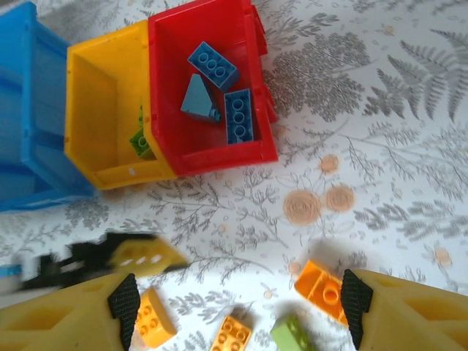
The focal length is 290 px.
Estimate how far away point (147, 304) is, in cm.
33.7
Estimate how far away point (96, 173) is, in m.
0.355
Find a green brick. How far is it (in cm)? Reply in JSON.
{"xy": [289, 336], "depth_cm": 26.9}
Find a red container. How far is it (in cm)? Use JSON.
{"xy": [194, 145], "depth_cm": 36.4}
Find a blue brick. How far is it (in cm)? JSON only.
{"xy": [205, 58], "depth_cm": 35.8}
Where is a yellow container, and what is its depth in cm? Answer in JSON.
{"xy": [107, 66], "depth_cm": 38.8}
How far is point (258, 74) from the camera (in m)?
0.270
